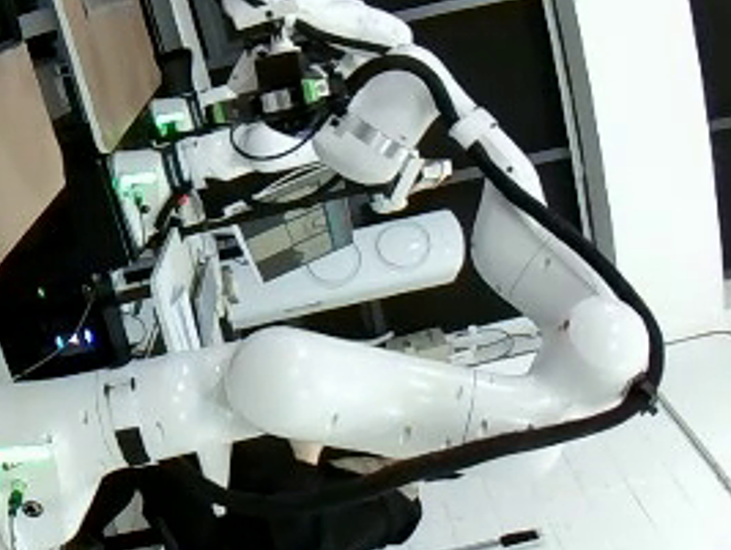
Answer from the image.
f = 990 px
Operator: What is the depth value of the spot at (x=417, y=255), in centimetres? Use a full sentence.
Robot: The distance from the camera to the spot at (x=417, y=255) is 476.5 centimetres.
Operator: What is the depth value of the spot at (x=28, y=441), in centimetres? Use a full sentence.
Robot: The distance from the camera to the spot at (x=28, y=441) is 95.1 centimetres.
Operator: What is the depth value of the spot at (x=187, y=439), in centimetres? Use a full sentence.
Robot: The distance from the camera to the spot at (x=187, y=439) is 99.6 centimetres.
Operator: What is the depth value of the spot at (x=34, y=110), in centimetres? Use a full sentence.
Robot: The distance from the camera to the spot at (x=34, y=110) is 103.0 centimetres.
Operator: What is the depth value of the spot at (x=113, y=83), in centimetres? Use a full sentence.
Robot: The distance from the camera to the spot at (x=113, y=83) is 225.7 centimetres.
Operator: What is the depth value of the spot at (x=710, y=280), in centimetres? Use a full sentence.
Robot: The distance from the camera to the spot at (x=710, y=280) is 536.3 centimetres.
